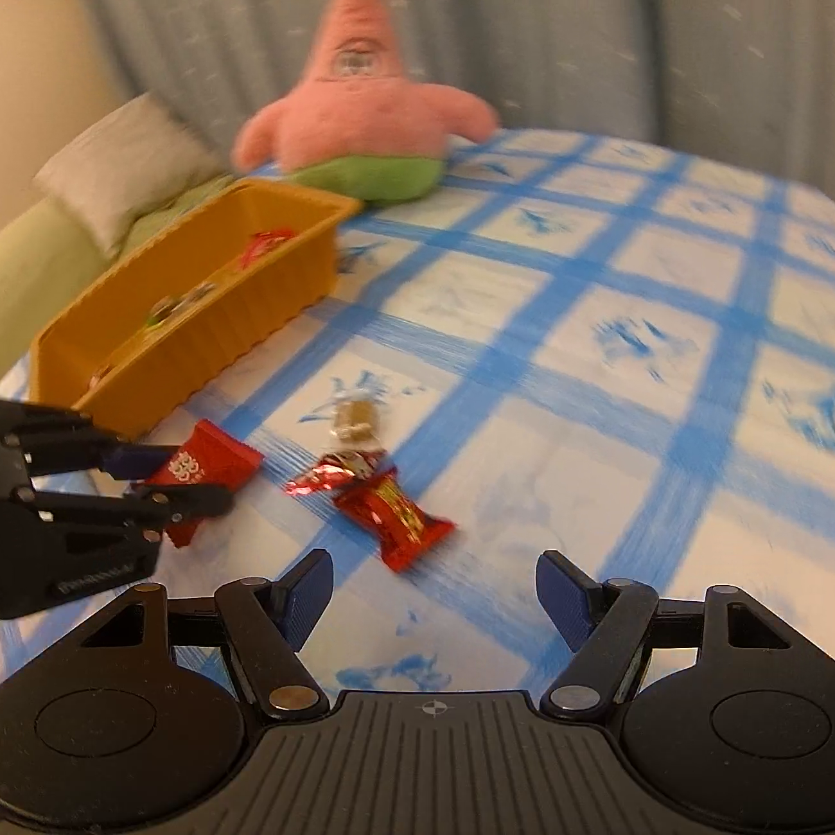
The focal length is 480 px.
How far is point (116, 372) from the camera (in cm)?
23.7
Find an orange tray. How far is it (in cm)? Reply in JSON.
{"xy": [165, 363], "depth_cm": 26.9}
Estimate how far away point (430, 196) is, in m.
0.427
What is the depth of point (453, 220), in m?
0.385
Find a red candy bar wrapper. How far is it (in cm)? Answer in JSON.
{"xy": [376, 503], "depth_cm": 20.3}
